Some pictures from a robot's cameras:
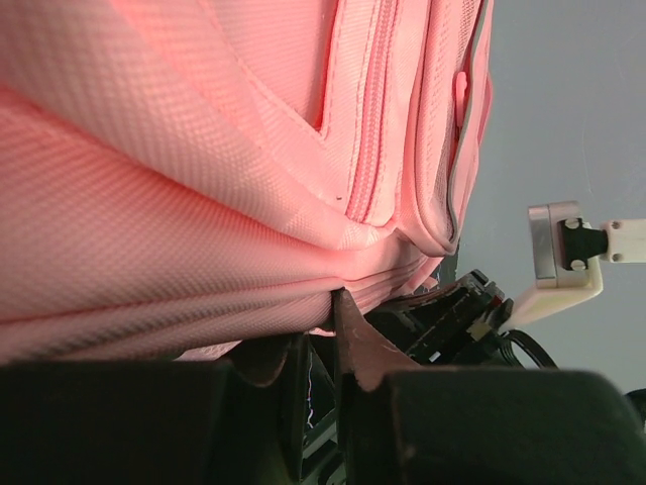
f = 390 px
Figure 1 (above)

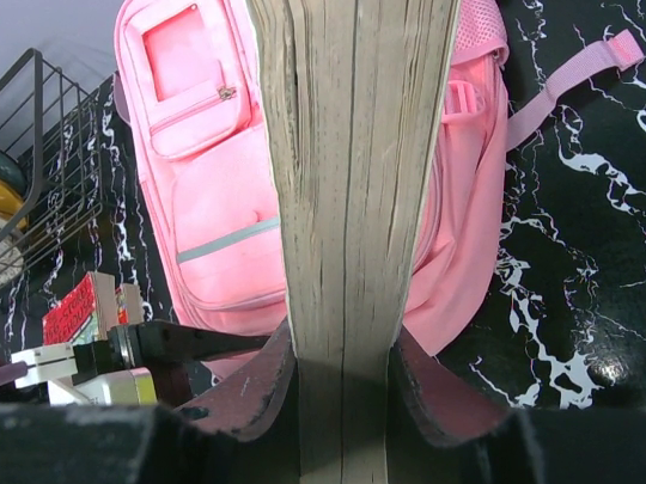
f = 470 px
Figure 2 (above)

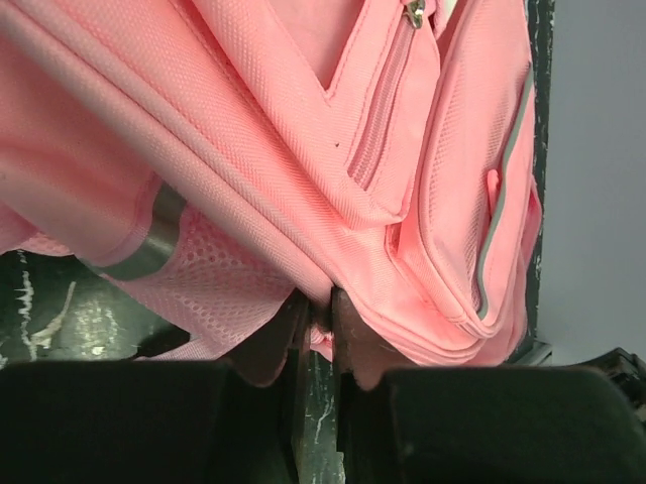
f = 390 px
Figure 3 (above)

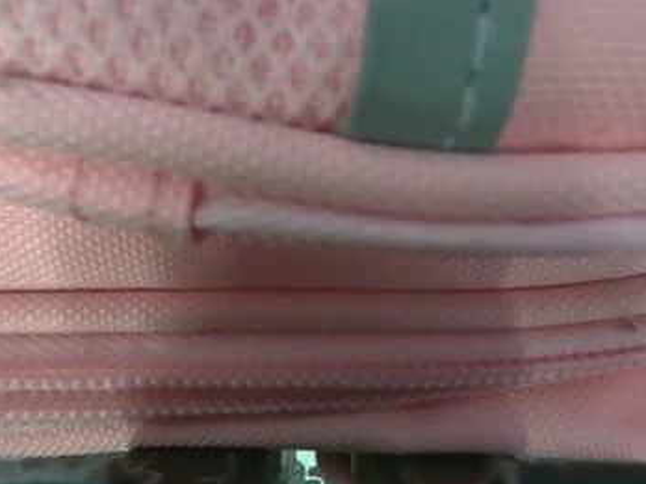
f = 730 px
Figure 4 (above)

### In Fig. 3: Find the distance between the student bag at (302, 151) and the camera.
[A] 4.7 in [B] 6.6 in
A

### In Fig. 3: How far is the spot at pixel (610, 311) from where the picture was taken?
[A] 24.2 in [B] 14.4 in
A

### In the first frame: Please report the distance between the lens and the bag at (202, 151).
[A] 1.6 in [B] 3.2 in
B

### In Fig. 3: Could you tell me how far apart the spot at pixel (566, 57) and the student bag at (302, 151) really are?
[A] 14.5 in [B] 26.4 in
B

